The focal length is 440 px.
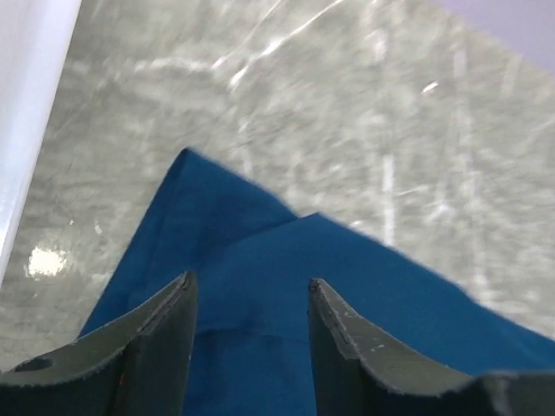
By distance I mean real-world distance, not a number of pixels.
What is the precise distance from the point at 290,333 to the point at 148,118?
163mm

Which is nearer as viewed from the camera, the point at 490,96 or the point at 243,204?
the point at 243,204

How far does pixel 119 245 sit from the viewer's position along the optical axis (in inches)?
9.92

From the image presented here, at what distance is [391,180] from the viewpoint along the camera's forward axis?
0.362 m

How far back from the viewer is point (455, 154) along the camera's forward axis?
40.6 centimetres

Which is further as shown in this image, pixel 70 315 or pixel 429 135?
pixel 429 135

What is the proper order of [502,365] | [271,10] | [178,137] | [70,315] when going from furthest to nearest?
[502,365]
[271,10]
[178,137]
[70,315]

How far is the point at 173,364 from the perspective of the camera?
112 mm

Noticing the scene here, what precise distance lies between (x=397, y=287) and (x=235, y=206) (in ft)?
0.473

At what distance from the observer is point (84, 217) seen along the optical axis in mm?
245

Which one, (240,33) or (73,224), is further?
(240,33)

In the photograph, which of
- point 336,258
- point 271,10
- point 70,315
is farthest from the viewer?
point 271,10

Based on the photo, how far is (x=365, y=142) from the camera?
0.356 metres

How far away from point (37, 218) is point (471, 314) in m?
0.340

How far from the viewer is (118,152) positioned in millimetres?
261

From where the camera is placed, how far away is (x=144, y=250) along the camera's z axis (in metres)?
0.255

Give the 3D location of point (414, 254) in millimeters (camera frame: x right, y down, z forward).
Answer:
(112, 39, 362)

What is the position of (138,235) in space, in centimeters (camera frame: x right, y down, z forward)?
(-8.1, 1.6, 25.6)

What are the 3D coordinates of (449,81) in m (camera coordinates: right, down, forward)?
(0.161, -0.117, 0.418)

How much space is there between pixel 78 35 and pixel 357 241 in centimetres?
22.2

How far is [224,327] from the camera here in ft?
0.849

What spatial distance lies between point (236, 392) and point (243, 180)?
13.3cm

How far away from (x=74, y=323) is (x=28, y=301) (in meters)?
0.026
